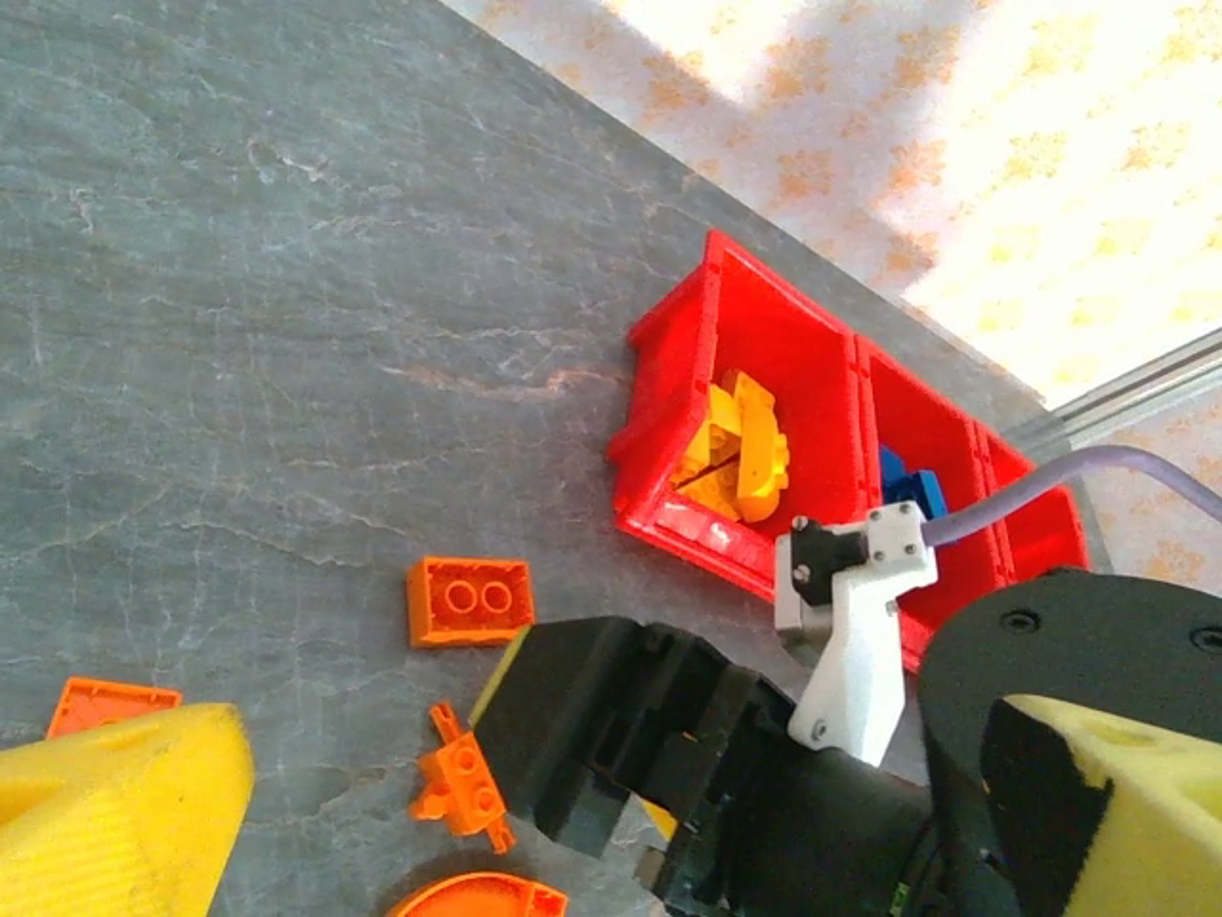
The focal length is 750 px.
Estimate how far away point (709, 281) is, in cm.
40.2
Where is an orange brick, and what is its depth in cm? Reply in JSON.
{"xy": [464, 602], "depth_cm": 30.7}
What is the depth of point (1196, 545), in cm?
74.5
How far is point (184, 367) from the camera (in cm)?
30.0
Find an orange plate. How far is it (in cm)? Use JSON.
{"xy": [482, 889], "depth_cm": 26.8}
